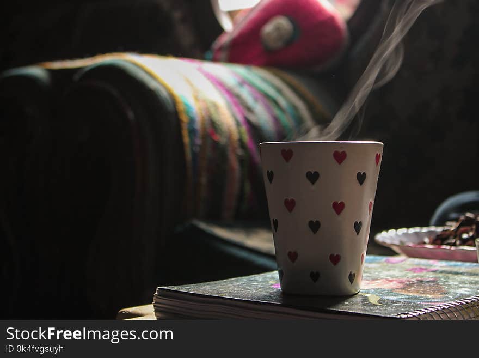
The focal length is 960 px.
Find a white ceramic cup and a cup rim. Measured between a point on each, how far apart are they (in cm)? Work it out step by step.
White ceramic cup: at (320, 211), depth ≈ 66.1 cm
Cup rim: at (323, 141), depth ≈ 65.2 cm
Offset across the image ≈ 4.8 cm
Depth offset = 66.1 - 65.2 = 0.9 cm
Straight-line distance = √(offset across the image² + depth offset²) = √(4.8² + 0.9²) = 4.9 cm
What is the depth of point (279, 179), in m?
0.67
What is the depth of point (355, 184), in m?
0.66
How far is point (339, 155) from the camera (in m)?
0.66
